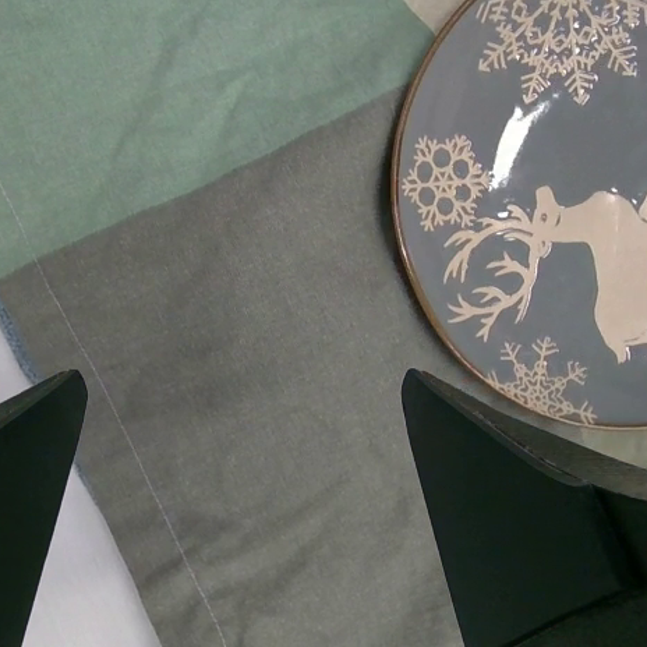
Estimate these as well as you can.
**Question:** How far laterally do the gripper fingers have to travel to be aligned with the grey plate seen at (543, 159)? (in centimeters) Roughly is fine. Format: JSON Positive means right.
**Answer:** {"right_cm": 13}

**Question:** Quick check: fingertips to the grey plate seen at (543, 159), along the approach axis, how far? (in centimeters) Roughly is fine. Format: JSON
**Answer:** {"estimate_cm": 12}

